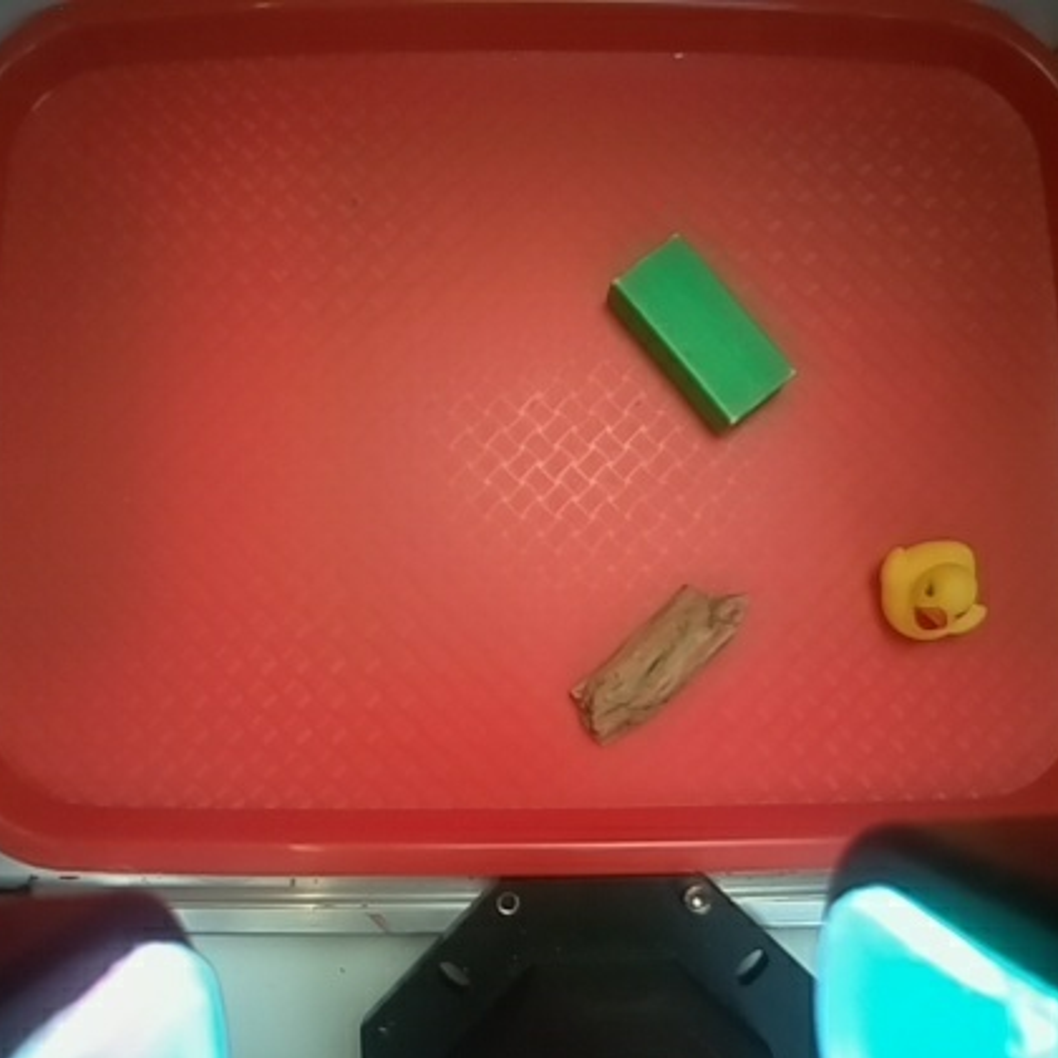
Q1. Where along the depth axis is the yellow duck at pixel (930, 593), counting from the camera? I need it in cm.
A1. approx. 26.5 cm

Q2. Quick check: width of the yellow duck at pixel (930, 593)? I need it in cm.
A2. approx. 3.1 cm

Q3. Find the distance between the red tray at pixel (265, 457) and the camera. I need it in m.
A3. approx. 0.272 m

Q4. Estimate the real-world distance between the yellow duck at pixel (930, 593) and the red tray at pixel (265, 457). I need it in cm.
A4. approx. 22.1 cm

